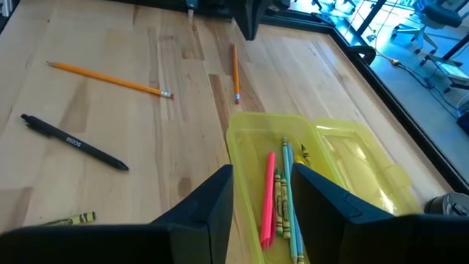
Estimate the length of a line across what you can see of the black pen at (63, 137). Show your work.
Real size ≈ 14.5 cm
Endpoints: (21, 117), (127, 169)
Size in the image = √((127 - 21)² + (169 - 117)²) = 118 px
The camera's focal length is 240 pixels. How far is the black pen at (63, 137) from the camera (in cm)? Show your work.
Distance = focal length × real size / size in the image = 240 × 14.5 / 118 = 29.5 cm
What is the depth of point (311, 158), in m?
0.366
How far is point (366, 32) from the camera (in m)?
3.345
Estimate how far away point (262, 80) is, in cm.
47.7
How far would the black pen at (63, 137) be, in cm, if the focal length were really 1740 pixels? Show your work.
Distance = focal length × real size / size in the image = 1740 × 14.5 / 118 = 213.8 cm
